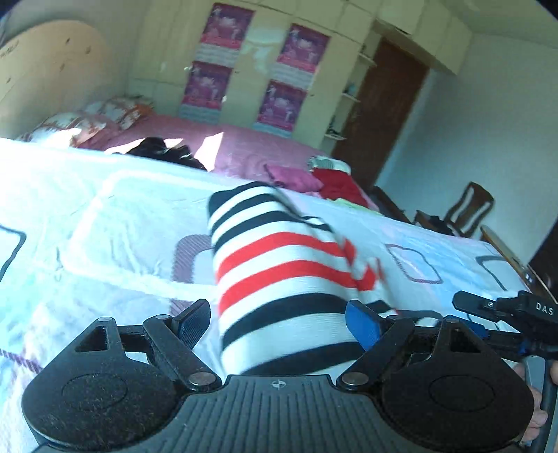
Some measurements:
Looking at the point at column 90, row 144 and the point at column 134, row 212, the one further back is the point at column 90, row 144.
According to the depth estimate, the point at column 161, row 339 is 3 in from the camera.
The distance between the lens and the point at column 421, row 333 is 3 in.
